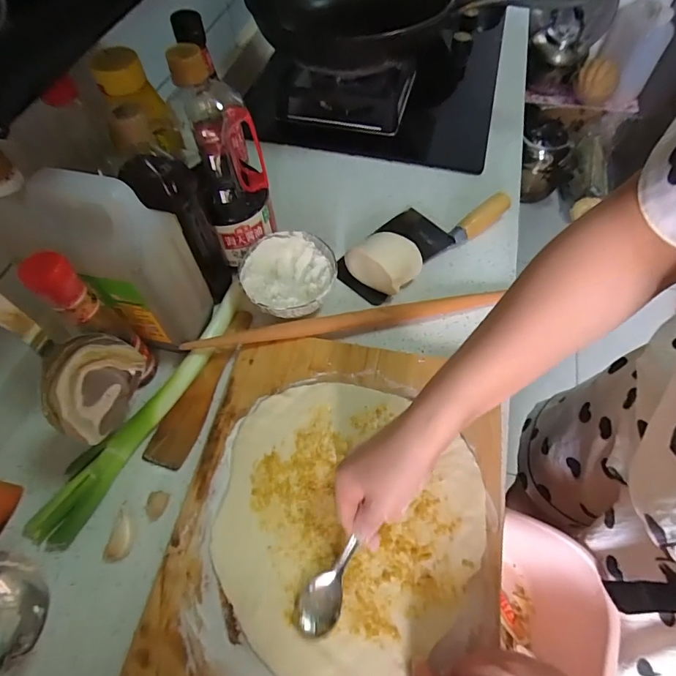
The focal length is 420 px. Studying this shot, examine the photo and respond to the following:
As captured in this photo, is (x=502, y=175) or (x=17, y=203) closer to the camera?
(x=17, y=203)

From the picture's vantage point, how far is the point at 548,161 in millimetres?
1685

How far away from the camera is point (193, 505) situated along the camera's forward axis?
0.41 meters

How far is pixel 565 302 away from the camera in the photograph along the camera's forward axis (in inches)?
11.80

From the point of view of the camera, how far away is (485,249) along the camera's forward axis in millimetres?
594

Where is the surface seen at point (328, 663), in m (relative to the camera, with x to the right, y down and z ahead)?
(-0.008, 0.266, 0.345)

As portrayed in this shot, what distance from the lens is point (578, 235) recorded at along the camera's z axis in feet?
0.97

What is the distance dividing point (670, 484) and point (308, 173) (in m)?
0.64

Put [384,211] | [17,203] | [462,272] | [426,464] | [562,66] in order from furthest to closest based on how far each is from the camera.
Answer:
[562,66]
[384,211]
[462,272]
[17,203]
[426,464]

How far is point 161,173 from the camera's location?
404 millimetres

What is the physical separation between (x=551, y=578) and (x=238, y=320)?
53.1cm

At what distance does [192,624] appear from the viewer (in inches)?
14.34

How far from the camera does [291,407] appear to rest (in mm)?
457

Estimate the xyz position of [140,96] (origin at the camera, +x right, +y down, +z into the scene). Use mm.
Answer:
(-222, -272, 474)

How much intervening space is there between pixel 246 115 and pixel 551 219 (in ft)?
5.61

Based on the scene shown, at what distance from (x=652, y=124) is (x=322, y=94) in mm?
1558

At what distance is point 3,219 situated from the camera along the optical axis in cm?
39.4

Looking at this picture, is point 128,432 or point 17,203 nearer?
point 17,203

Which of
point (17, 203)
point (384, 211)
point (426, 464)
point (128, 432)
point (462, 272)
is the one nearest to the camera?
point (426, 464)

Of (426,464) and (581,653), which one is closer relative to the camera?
(426,464)

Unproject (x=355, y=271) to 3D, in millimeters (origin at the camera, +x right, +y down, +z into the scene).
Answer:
(23, -89, 568)

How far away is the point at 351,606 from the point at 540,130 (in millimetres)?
1934

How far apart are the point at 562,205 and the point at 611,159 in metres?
0.25
